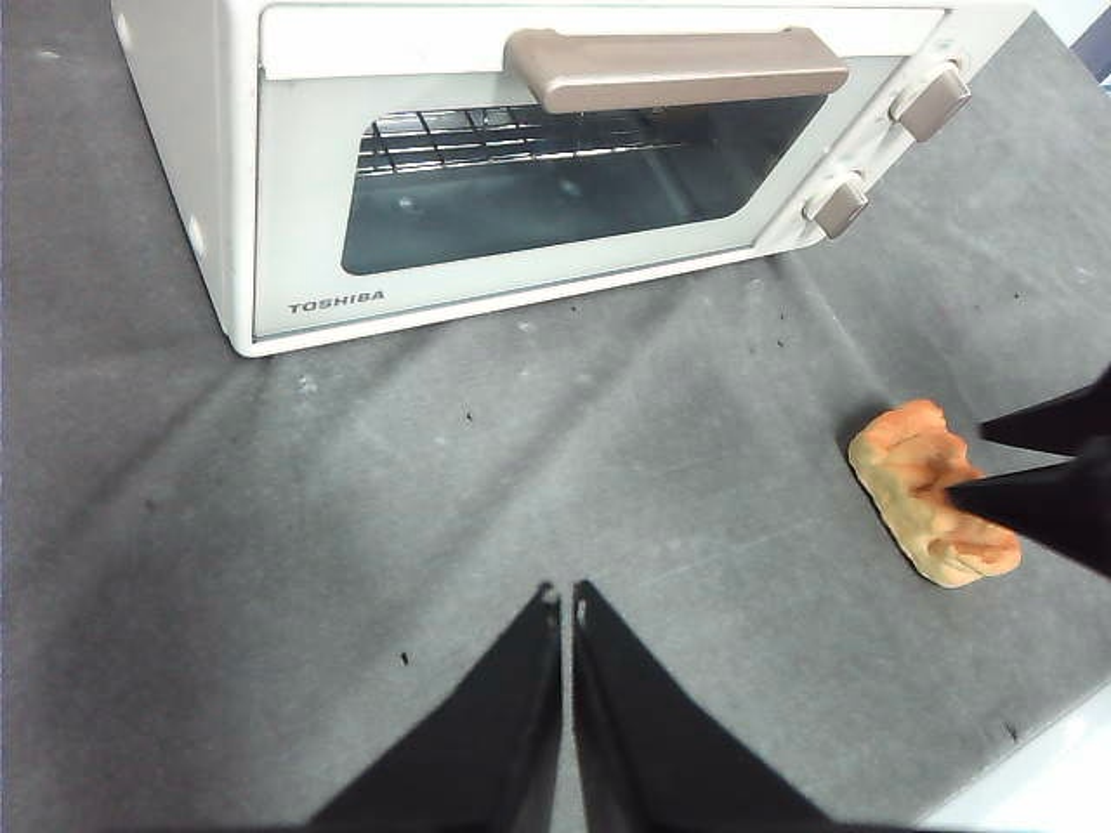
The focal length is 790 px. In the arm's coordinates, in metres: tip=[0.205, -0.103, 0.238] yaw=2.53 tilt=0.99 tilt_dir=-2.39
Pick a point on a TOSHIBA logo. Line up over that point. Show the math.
TOSHIBA logo: pixel (365, 295)
Spot straight below the gripper: (403, 794)
Error right in the picture: about -0.047 m
Error up in the picture: about 0.184 m
Picture right, in the arm's axes = (cos(yaw), sin(yaw)) = (cos(2.53), sin(2.53)) = (-0.819, 0.574)
Picture up, in the arm's axes = (-sin(yaw), cos(yaw)) = (-0.574, -0.819)
Move = error right * picture right + error up * picture up = -0.047 * (-0.819, 0.574) + 0.184 * (-0.574, -0.819) = (-0.067, -0.178) m
New position = tip + move = (0.205, -0.103) + (-0.067, -0.178) = (0.138, -0.281) m
Distance to move = sqrt((-0.067)^2 + (-0.178)^2) = 0.190 m
Lined up to begin with (within 0.02 m)? 0.190 >= 0.02, so no
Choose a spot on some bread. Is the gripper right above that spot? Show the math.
Bread: pixel (908, 455)
Spot straight below the gripper: (403, 794)
Error right in the picture: about 0.253 m
Error up in the picture: about 0.177 m
Picture right, in the arm's axes = (cos(yaw), sin(yaw)) = (cos(2.53), sin(2.53)) = (-0.819, 0.574)
Picture up, in the arm's axes = (-sin(yaw), cos(yaw)) = (-0.574, -0.819)
Move = error right * picture right + error up * picture up = 0.253 * (-0.819, 0.574) + 0.177 * (-0.574, -0.819) = (-0.309, 0.000) m
New position = tip + move = (0.205, -0.103) + (-0.309, 0.000) = (-0.104, -0.103) m
Distance to move = sqrt((-0.309)^2 + 0.000^2) = 0.309 m
Lined up (within 0.02 m)? 0.309 >= 0.02, so no
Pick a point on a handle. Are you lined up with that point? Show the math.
Handle: pixel (577, 73)
Spot straight below the gripper: (403, 794)
Error right in the picture: about 0.007 m
Error up in the picture: about 0.170 m
Picture right, in the arm's axes = (cos(yaw), sin(yaw)) = (cos(2.53), sin(2.53)) = (-0.819, 0.574)
Picture up, in the arm's axes = (-sin(yaw), cos(yaw)) = (-0.574, -0.819)
Move = error right * picture right + error up * picture up = 0.007 * (-0.819, 0.574) + 0.170 * (-0.574, -0.819) = (-0.103, -0.135) m
New position = tip + move = (0.205, -0.103) + (-0.103, -0.135) = (0.102, -0.238) m
Distance to move = sqrt((-0.103)^2 + (-0.135)^2) = 0.170 m
Lined up (within 0.02 m)? 0.170 >= 0.02, so no
